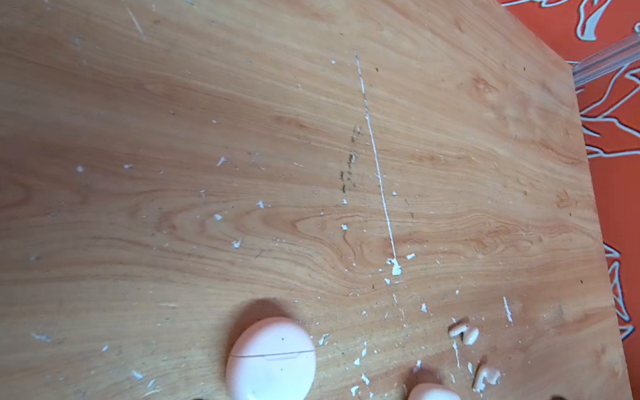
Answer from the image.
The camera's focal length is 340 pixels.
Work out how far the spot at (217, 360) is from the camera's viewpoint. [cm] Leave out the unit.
18.8
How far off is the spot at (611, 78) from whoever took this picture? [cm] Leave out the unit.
64.9
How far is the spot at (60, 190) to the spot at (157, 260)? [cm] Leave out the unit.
4.8
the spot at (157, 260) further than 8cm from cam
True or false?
true
